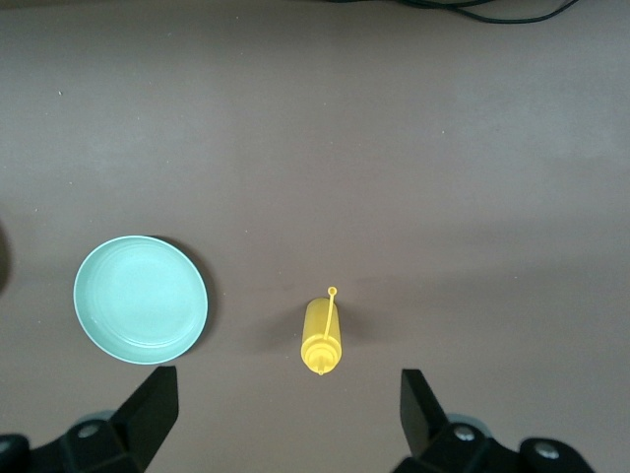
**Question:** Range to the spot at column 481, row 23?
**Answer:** 51.4 centimetres

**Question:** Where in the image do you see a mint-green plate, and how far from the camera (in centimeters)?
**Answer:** column 141, row 299, 57.6 centimetres

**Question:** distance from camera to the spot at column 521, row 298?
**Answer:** 57.6 centimetres

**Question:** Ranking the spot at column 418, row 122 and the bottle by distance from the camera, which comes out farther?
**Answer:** The spot at column 418, row 122

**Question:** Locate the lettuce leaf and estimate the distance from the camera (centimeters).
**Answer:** I can't answer that: there isn't a lettuce leaf in the photo.

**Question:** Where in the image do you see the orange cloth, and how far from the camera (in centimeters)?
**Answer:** I don't see any orange cloth in this image.

